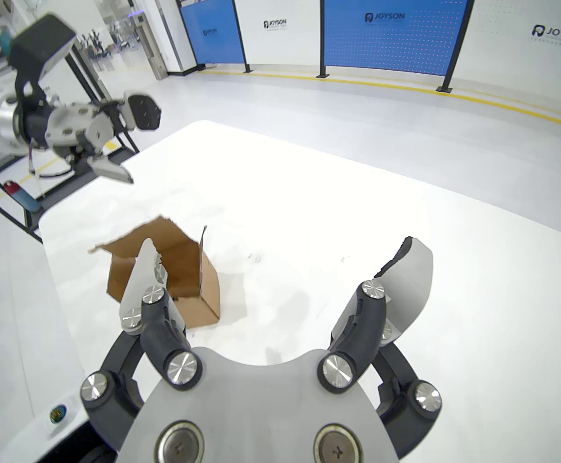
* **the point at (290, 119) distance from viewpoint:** 210.0 centimeters
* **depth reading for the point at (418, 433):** 5.7 centimeters
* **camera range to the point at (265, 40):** 279.9 centimeters
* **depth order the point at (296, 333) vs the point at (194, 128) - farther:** the point at (194, 128)
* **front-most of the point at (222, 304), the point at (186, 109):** the point at (222, 304)
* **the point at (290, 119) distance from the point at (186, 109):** 156.4 centimeters
